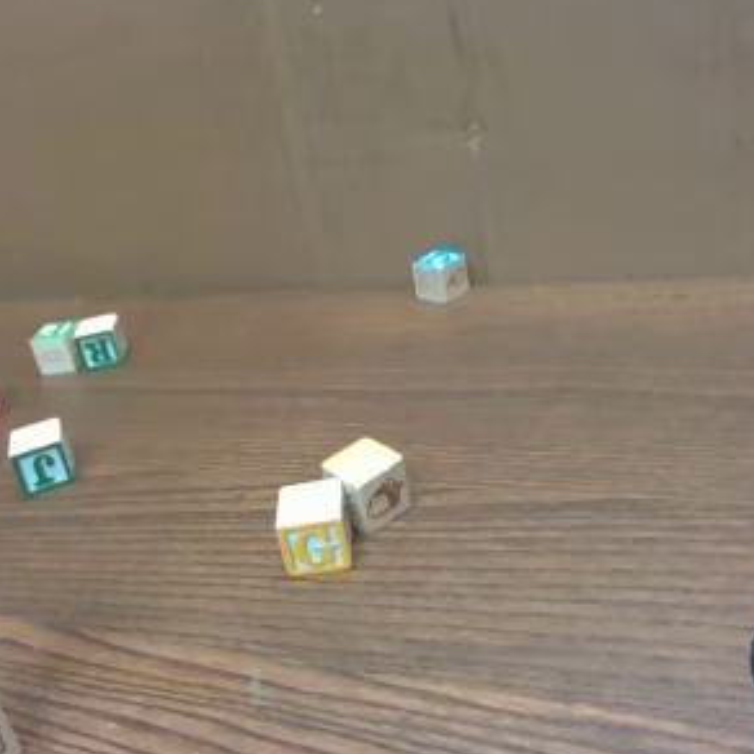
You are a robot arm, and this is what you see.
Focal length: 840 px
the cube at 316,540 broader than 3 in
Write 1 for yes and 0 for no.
0
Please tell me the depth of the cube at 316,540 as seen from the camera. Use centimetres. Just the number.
37.6
